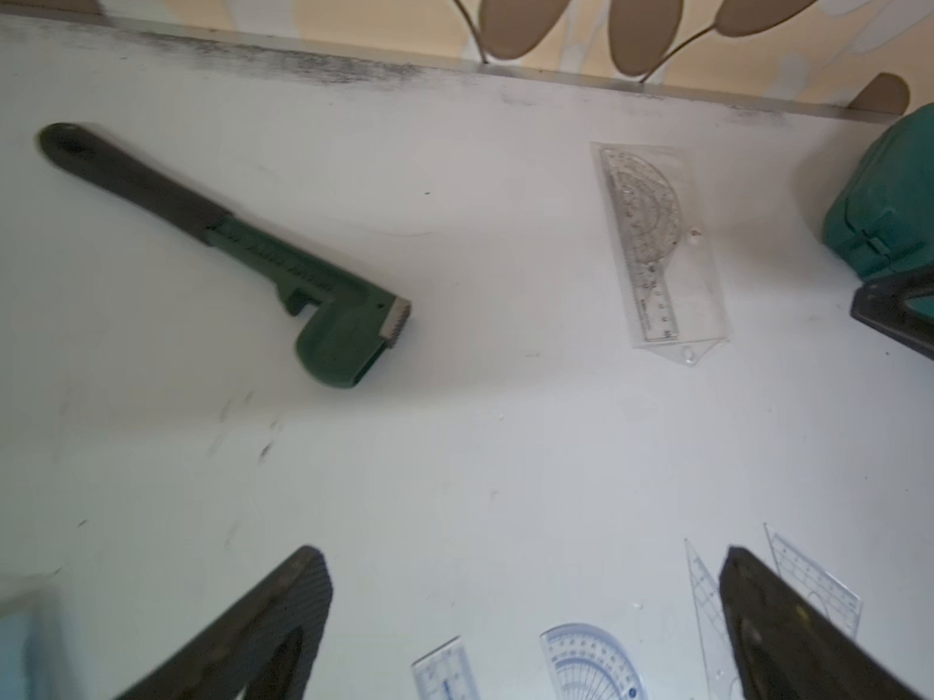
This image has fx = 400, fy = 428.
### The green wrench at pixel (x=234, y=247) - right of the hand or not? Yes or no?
No

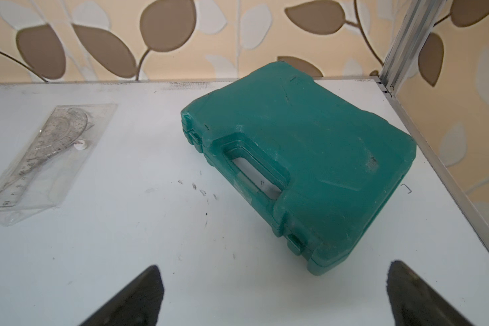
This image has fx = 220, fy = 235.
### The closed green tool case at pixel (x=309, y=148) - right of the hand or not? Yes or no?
Yes

